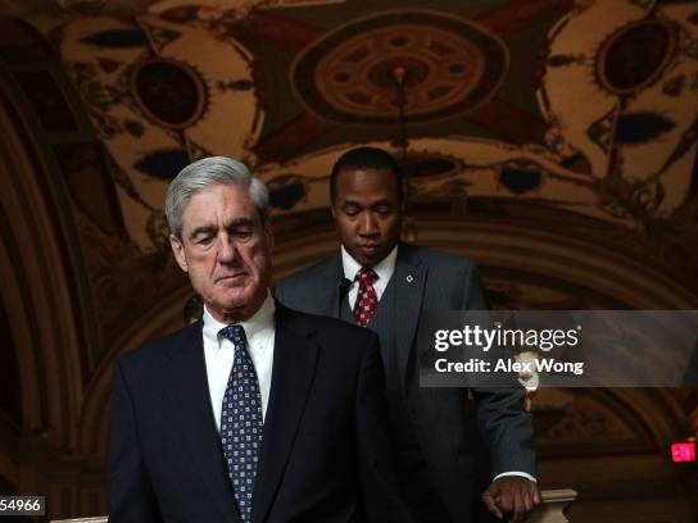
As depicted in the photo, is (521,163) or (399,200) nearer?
(399,200)

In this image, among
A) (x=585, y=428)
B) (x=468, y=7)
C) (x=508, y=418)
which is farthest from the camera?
(x=585, y=428)

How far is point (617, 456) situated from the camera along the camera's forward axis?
19906 mm

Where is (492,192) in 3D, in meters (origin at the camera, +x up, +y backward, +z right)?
(0.74, -14.14, 1.54)

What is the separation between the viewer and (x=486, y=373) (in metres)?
3.55

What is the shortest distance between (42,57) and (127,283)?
13.3 feet

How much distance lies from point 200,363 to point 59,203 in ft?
35.0

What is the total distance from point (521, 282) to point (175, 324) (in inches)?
162

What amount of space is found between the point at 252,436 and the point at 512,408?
1.00 meters

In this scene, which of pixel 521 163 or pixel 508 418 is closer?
pixel 508 418

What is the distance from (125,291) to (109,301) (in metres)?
0.21

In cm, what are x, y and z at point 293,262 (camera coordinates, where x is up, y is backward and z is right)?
(-1, -1480, -63)

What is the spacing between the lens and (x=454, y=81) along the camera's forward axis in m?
12.0

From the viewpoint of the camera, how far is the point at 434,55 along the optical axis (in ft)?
37.8

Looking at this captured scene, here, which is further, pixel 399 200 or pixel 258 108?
pixel 258 108

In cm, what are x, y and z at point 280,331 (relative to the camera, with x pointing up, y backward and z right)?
(-15, -283, -15)

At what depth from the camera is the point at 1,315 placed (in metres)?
13.4

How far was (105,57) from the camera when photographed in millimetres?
11117

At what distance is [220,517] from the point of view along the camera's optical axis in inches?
103

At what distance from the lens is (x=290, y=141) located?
12820 mm

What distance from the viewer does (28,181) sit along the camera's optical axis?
1252 centimetres

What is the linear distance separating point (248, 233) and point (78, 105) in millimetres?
9433

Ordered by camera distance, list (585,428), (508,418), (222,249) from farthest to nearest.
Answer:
(585,428)
(508,418)
(222,249)
